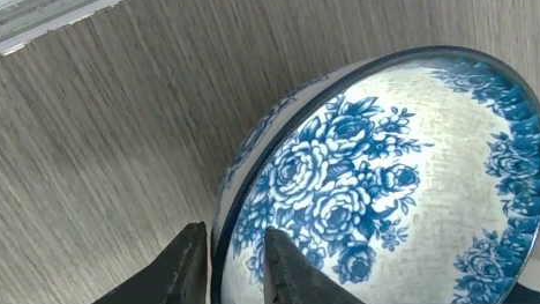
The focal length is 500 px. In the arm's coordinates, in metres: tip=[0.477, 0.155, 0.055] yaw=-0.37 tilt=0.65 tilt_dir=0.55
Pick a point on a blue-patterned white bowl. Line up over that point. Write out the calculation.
Blue-patterned white bowl: at (392, 164)
Where the gripper would land: (193, 194)
Offset right in the image ≈ 0.066 m
Offset up in the image ≈ 0.010 m
Image right, in the arm's axes = (cos(yaw), sin(yaw)) = (cos(-0.37), sin(-0.37)) = (0.932, -0.362)
Image up, in the arm's axes = (-sin(yaw), cos(yaw)) = (0.362, 0.932)
Move = offset right · image right + offset up · image up = 0.066 · (0.932, -0.362) + 0.010 · (0.362, 0.932) = (0.065, -0.015) m
New position = tip + move = (0.477, 0.155) + (0.065, -0.015) = (0.542, 0.140) m
Distance to move = √(0.065² + (-0.015)²) = 0.067 m
Already lined up (within 0.02 m)? 0.067 ≥ 0.02, so no
